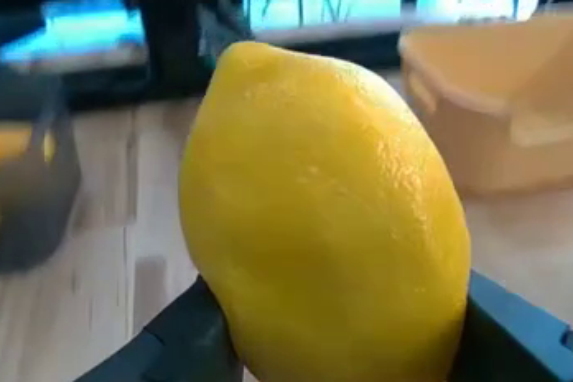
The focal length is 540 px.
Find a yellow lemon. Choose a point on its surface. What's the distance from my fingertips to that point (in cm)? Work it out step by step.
Where the fingertips would meet: at (356, 287), depth ~ 10.9 cm
Yellow lemon: at (325, 228), depth ~ 7.7 cm
Ahead = object depth - fingertip depth = 7.7 - 10.9 = -3.2 cm
Right of the fingertips ~ -0.8 cm
Down from the fingertips ~ -1.4 cm
Straight-line distance = sqrt(ahead**2 + right**2 + down**2) = sqrt((-3.2)**2 + (-0.8)**2 + (-1.4)**2) = 3.6 cm
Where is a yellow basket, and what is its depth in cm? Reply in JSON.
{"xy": [545, 104], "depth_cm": 47.1}
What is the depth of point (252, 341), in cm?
8.3
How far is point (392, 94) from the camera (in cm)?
8.9
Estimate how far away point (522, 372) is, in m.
0.072
